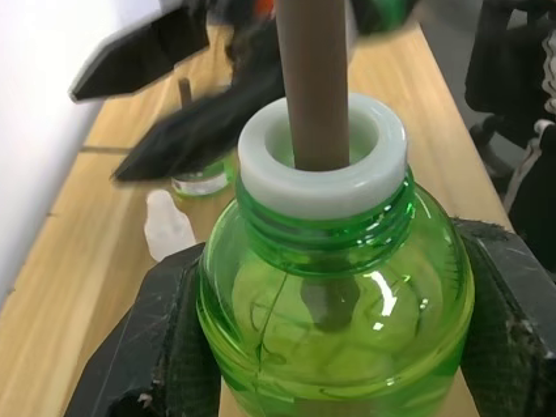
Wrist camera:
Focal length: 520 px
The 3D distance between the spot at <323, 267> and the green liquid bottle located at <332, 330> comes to 9 mm.
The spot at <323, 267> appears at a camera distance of 69 mm.
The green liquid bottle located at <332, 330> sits 71 mm from the camera.
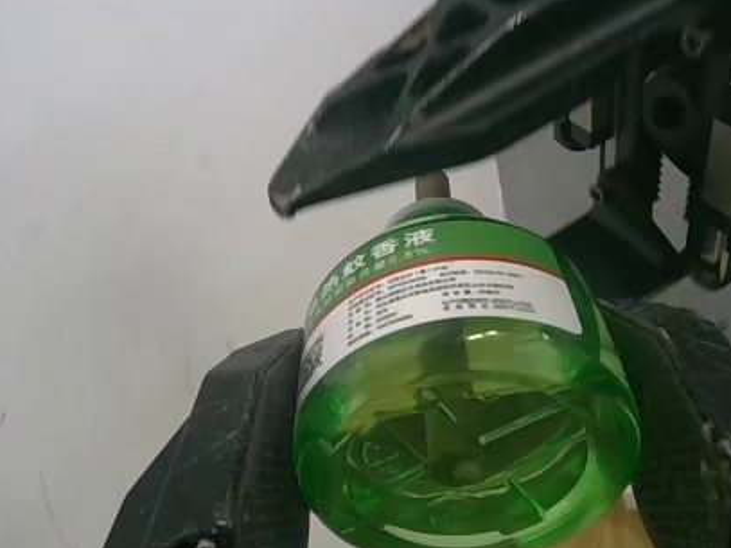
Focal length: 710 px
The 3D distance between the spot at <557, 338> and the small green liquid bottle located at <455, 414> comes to 14 mm.
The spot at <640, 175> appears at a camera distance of 131 mm.
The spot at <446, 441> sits 81 mm from the camera.
